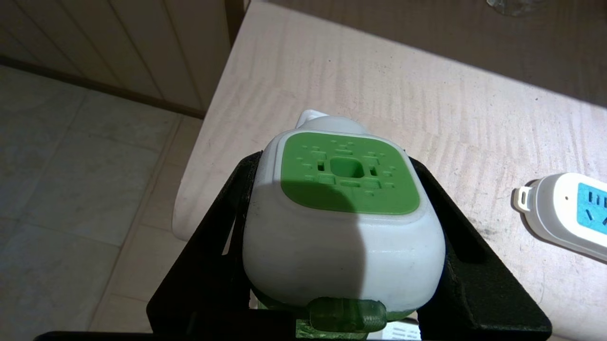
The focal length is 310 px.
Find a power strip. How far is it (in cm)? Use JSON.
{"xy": [564, 213], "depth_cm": 22.3}
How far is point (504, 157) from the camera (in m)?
0.263
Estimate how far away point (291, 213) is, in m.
0.070
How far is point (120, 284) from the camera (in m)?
0.902
